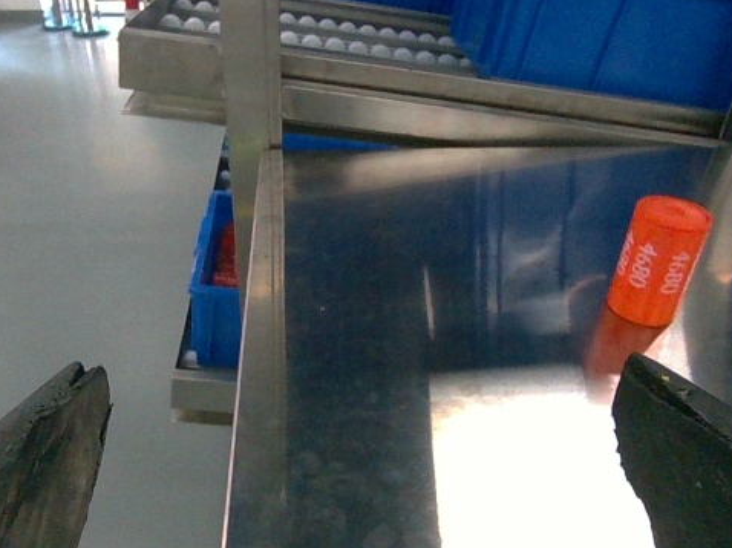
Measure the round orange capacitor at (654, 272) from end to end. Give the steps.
True span ≈ 9.0 cm
Edges: (638, 322), (679, 200)
Apparent span = √((679 − 638)² + (322 − 200)²) = 129 px
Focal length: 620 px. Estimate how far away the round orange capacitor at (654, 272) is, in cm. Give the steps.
Depth = focal length × true span / apparent span = 620 × 9.0 / 129 = 43.3 cm
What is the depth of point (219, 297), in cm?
98.8
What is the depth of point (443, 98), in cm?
76.9
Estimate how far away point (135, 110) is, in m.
0.77
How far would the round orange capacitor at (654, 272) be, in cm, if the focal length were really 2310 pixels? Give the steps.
Depth = focal length × true span / apparent span = 2310 × 9.0 / 129 = 161.2 cm
